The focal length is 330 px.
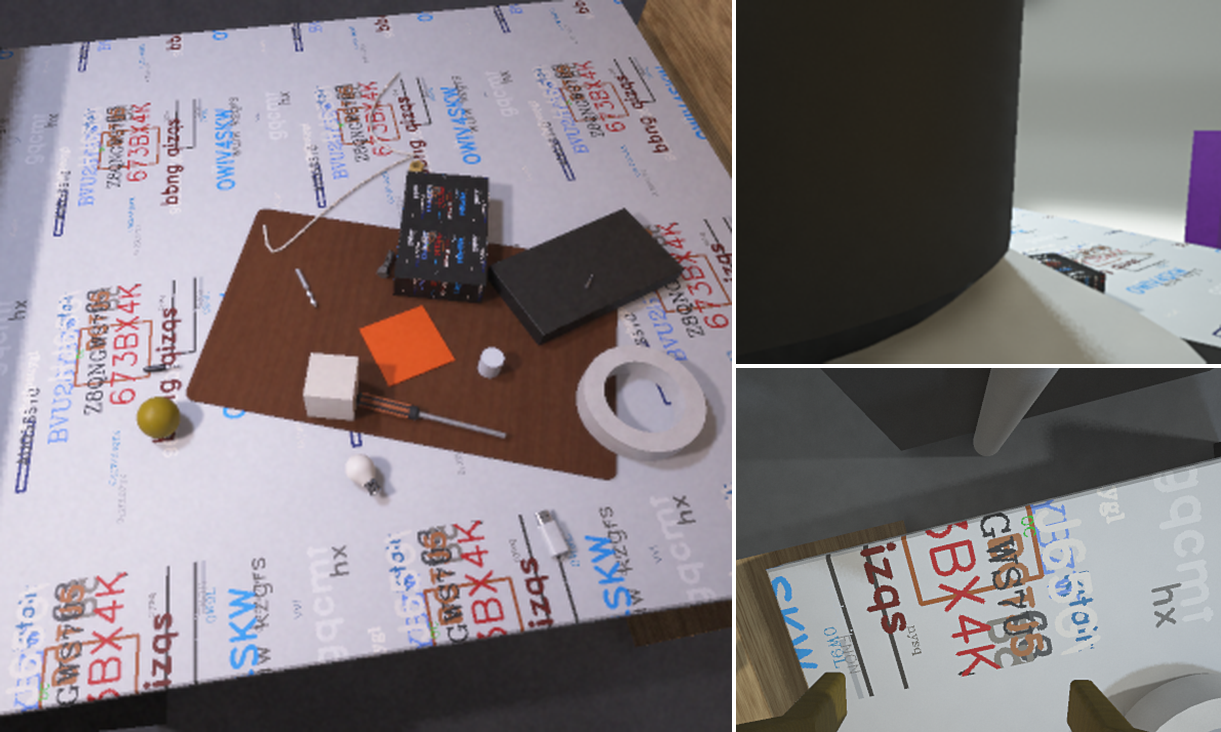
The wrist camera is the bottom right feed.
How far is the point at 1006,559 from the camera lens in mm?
195

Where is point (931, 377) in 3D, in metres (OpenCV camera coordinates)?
(-0.080, -0.285, 0.557)

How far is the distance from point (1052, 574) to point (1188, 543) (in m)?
0.080

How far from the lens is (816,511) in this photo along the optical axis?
1061mm

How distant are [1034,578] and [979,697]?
85 millimetres

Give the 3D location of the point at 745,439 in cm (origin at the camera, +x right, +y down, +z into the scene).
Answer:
(-74.9, -35.6, 101.8)

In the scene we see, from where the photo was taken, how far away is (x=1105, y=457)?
110.5 centimetres

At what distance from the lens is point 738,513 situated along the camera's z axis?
3.424ft

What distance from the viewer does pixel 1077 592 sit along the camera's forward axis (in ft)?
0.658

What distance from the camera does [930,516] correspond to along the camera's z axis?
109.0cm

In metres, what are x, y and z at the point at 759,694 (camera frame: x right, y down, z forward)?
(-0.169, 0.112, 0.233)

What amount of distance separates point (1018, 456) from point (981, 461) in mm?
119

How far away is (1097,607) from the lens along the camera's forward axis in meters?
0.203

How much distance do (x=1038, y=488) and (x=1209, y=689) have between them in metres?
0.952

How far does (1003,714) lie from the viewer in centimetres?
20.8

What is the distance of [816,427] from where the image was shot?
3.378 feet
